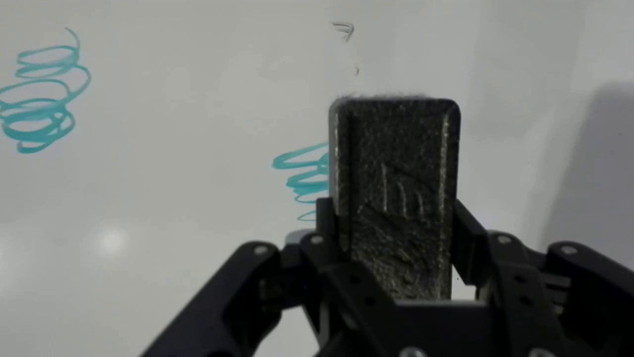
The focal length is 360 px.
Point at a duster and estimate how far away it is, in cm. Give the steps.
Position in the image: (396, 174)
Opposite edges: (330, 196), (456, 199)
Span in the image = sqrt((456 - 330)**2 + (199 - 196)**2) = 126 px
Physical span ~ 4.9 cm
Depth = focal length * physical span / span in the image = 360 * 4.9 / 126 = 14.0 cm
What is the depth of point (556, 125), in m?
0.280
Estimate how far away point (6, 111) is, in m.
0.278
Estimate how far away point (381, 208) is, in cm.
14.3
